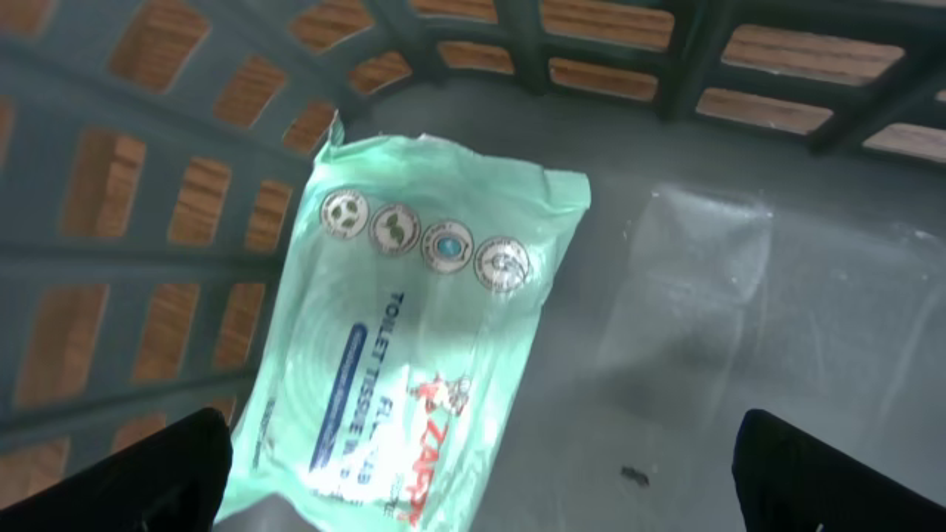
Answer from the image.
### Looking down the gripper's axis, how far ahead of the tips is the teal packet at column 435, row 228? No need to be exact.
5 cm

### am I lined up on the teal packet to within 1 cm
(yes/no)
no

